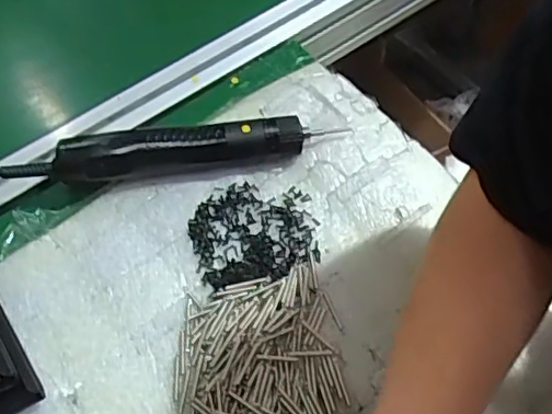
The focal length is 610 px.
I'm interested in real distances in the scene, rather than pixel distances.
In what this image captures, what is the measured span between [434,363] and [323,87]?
300 millimetres

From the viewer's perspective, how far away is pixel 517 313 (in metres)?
0.329

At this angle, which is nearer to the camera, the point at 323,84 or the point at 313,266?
the point at 313,266

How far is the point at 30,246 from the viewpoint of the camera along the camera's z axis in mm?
463

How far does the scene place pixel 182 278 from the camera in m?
0.456

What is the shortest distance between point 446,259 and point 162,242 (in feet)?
0.727

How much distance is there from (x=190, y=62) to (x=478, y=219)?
33.3 cm

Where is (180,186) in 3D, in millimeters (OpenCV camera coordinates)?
(-79, -17, 497)

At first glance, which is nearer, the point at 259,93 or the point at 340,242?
the point at 340,242

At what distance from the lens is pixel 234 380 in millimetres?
410

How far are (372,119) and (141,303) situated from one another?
0.829 feet

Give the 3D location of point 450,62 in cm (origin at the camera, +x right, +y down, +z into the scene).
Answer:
(44.1, -36.5, 158.2)

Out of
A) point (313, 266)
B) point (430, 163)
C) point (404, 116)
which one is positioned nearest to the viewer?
point (313, 266)

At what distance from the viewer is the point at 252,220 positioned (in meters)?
0.483

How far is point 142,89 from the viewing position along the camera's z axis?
55.5 cm

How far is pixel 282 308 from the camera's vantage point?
1.451 feet

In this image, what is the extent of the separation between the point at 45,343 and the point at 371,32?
47.3cm

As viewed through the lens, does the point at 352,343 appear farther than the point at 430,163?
No

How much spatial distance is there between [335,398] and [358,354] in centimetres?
3.7

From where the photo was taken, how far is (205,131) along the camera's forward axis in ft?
1.603

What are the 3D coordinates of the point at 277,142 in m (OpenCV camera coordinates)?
(0.001, -0.051, 0.492)

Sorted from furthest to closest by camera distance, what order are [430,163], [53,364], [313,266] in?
[430,163], [313,266], [53,364]

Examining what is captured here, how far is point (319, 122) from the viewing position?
533 mm
